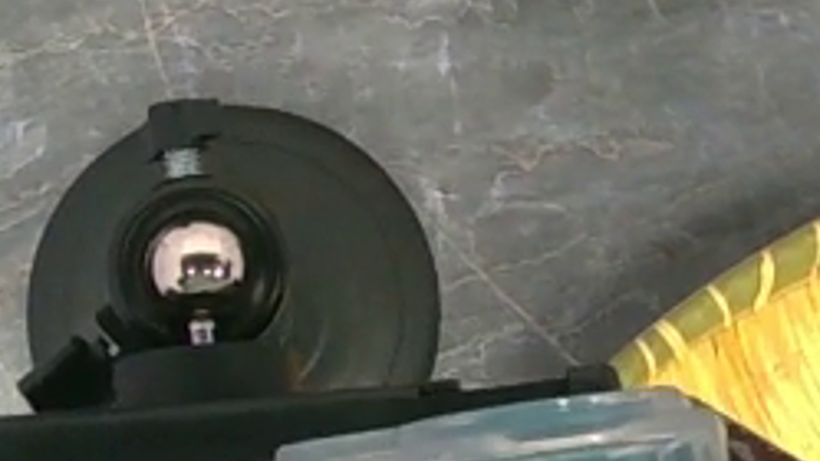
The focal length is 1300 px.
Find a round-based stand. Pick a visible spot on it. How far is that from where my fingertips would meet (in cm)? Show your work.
Where the fingertips would meet: pixel (284, 432), depth ~ 14.9 cm
Round-based stand: pixel (232, 232), depth ~ 18.8 cm
Forward = object depth - fingertip depth = 18.8 - 14.9 = 3.9 cm
Right of the fingertips ~ -0.8 cm
Down from the fingertips ~ -2.4 cm
Total distance = sqrt(forward**2 + right**2 + down**2) = sqrt(3.9**2 + (-0.8)**2 + (-2.4)**2) = 4.6 cm
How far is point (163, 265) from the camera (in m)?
0.19
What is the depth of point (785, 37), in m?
0.37
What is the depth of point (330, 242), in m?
0.35
